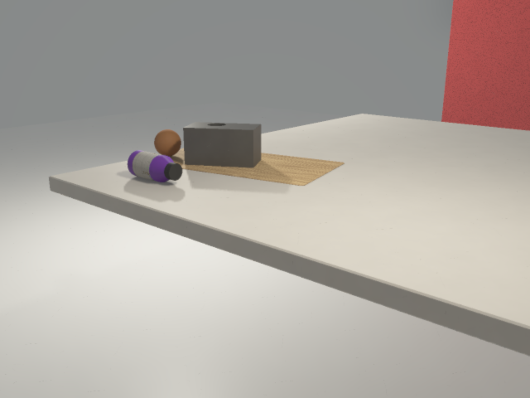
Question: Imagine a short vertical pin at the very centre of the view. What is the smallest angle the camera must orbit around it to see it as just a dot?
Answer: 73°

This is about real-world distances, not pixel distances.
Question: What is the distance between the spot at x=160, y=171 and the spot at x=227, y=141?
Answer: 174 mm

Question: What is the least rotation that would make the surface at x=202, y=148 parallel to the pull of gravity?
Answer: 0°

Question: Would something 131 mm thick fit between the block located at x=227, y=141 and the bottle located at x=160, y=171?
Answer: nope

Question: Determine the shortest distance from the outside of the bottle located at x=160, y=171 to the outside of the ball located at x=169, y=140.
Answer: 118 mm

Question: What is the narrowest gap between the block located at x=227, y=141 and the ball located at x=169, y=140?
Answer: 32 mm

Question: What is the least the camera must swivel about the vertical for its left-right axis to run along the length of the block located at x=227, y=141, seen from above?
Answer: 11°

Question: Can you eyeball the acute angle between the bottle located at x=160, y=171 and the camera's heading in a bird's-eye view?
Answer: 50°

